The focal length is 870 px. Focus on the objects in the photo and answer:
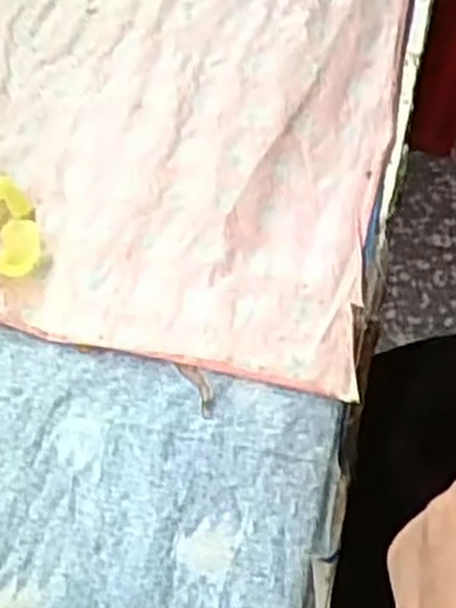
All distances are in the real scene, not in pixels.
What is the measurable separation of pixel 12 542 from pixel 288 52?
8.48 inches

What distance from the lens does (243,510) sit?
0.254 metres

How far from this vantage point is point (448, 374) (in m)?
0.503

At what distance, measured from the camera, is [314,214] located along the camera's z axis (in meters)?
0.327

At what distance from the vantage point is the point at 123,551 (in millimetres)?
246

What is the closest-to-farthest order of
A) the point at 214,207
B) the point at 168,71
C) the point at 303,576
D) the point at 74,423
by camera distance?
the point at 303,576 → the point at 74,423 → the point at 214,207 → the point at 168,71

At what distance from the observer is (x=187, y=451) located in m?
0.265

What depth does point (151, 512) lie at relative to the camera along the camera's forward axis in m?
0.253

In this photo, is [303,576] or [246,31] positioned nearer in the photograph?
[303,576]

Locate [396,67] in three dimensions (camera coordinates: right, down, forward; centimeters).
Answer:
(6.4, -8.9, 36.4)

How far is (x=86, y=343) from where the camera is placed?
28.8 centimetres

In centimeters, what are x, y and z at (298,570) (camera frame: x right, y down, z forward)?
(2.0, 7.6, 24.4)

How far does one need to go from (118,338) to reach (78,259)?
37 mm

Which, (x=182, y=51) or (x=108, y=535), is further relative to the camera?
(x=182, y=51)

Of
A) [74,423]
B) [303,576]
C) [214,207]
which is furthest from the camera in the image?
[214,207]

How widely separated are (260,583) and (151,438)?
57 mm

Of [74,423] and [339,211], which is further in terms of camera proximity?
[339,211]

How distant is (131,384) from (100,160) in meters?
0.096

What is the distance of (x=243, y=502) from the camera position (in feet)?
0.837

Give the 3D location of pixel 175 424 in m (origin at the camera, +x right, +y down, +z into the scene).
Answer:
(-0.016, 0.038, 0.271)

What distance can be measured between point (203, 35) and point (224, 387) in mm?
155

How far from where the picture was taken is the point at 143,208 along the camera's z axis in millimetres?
321

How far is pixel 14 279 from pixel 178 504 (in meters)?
0.100
